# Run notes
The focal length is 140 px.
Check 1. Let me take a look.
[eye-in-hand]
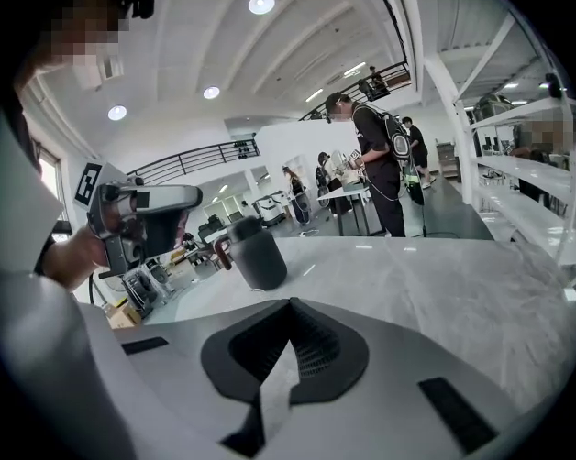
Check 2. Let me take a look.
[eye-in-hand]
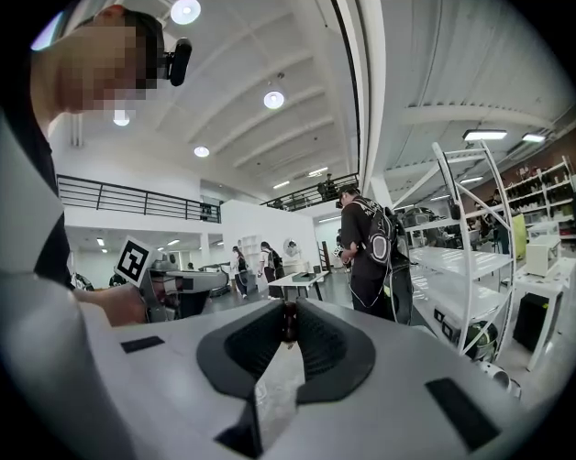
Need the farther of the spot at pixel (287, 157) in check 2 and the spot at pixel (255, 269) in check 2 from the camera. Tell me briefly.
The spot at pixel (287, 157) in check 2 lies farther out.
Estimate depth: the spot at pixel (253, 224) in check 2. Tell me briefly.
Depth: 188.3 inches.
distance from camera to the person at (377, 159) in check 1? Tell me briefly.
The camera is 37.9 inches from the person at (377, 159) in check 1.
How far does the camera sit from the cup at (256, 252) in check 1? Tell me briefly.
It's about 13.9 inches away.
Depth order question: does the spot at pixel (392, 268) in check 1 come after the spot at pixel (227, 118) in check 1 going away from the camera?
no
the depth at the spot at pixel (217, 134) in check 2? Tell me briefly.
183.0 inches or so.
